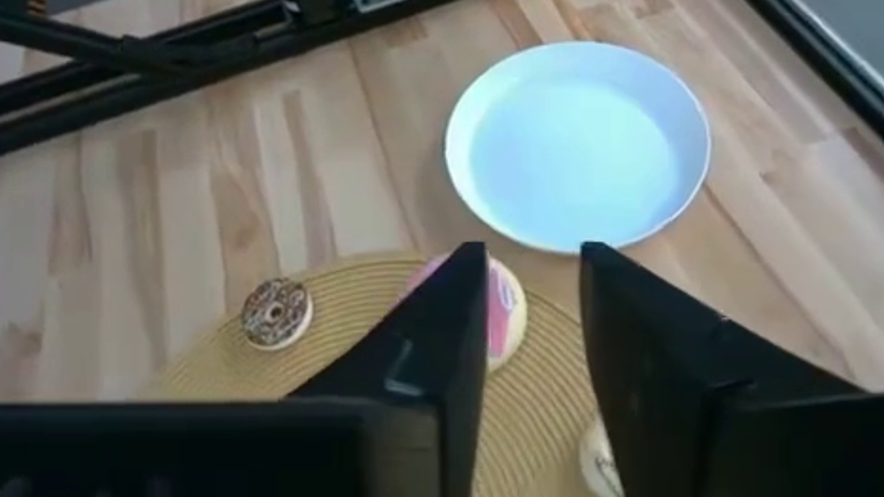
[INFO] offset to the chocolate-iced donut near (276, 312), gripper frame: left: 0.15 m, then down: 0.18 m, then forward: 0.26 m
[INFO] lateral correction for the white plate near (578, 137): right
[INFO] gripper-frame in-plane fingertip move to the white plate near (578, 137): right: 0.06 m, then down: 0.09 m
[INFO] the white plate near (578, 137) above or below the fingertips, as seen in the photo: above
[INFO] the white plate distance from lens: 0.49 m
